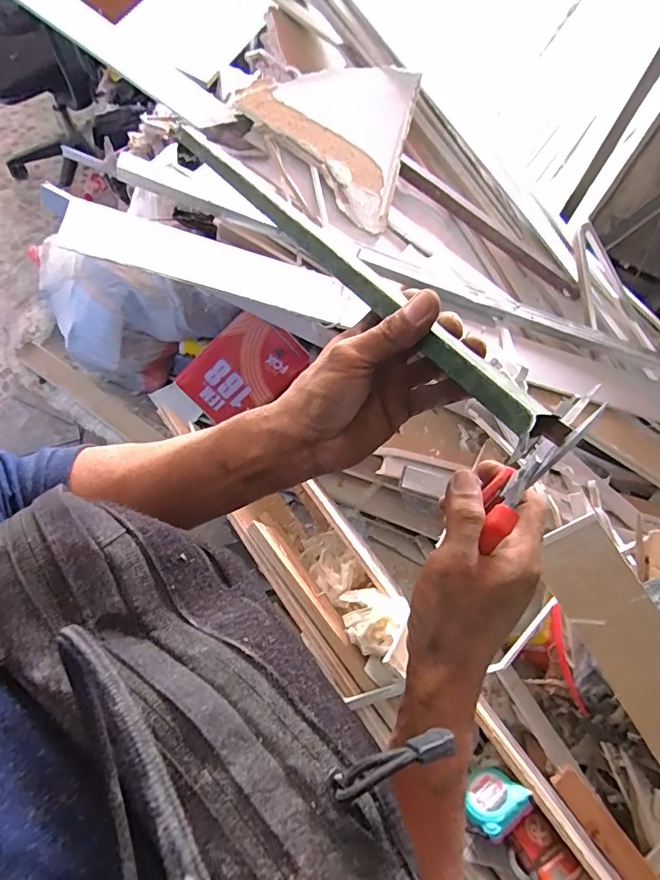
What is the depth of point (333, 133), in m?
0.884
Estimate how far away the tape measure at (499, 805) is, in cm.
56.7
